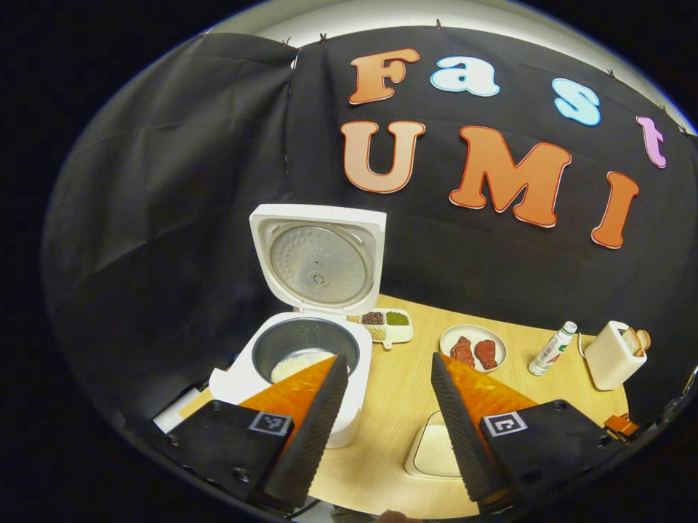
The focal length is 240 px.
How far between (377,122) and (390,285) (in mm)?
740

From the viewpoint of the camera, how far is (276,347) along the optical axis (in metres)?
0.462

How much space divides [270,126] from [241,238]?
0.567 metres

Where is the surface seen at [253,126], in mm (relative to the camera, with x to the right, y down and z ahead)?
(-419, -619, 744)

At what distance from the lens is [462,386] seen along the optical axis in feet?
0.291

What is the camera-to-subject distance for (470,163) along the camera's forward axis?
0.576m

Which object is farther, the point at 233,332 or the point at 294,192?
the point at 294,192

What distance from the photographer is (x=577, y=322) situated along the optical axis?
474mm

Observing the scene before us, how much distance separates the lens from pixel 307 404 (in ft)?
0.279

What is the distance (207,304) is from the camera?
2.570ft

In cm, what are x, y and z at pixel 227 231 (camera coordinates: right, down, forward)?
(-48.2, -13.3, 82.5)

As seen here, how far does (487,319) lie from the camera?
0.683 meters

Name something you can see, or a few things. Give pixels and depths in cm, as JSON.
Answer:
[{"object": "divided seasoning tray", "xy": [387, 325], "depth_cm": 67.3}, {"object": "white rice cooker", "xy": [286, 327], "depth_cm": 46.7}]

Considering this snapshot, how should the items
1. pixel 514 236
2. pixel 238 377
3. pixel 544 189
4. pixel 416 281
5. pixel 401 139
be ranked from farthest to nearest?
1. pixel 416 281
2. pixel 401 139
3. pixel 514 236
4. pixel 544 189
5. pixel 238 377

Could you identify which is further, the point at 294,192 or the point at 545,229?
the point at 294,192

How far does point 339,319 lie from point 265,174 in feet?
2.620

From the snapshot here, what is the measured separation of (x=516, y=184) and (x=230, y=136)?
38.89 inches

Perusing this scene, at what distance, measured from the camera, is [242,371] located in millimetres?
331
